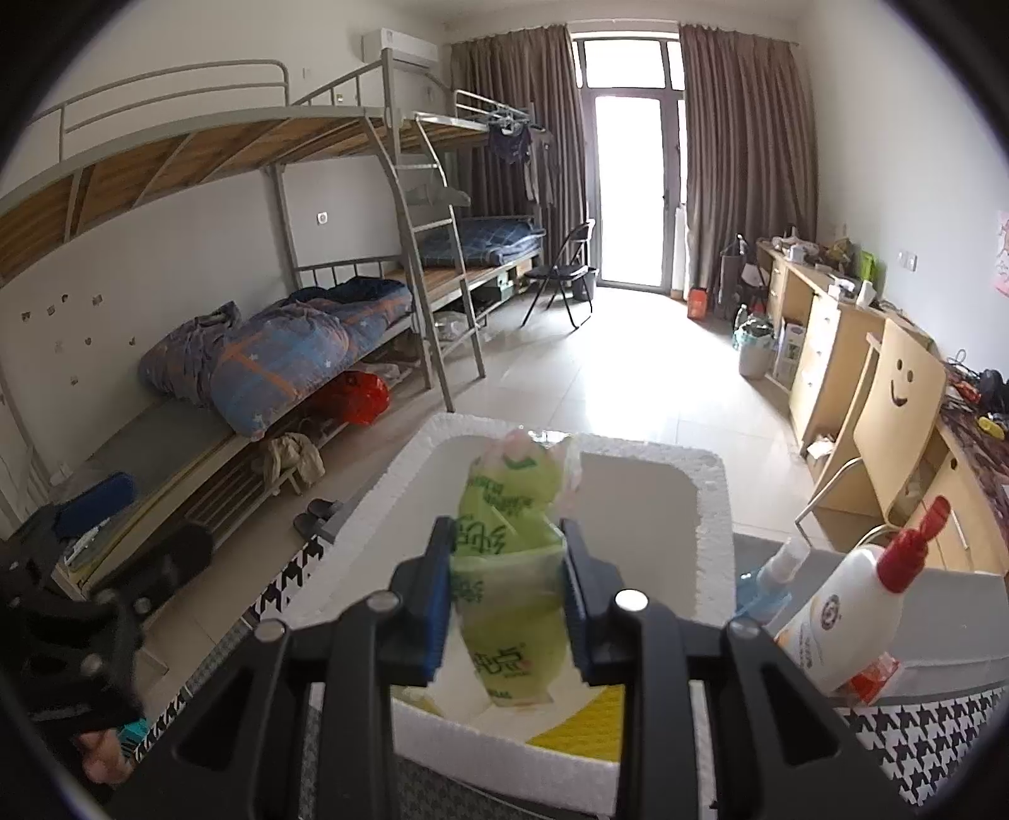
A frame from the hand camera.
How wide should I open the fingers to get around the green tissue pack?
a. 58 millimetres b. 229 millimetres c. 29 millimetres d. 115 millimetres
c
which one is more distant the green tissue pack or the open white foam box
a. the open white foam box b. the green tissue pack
a
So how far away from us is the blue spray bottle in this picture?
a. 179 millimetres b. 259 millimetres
a
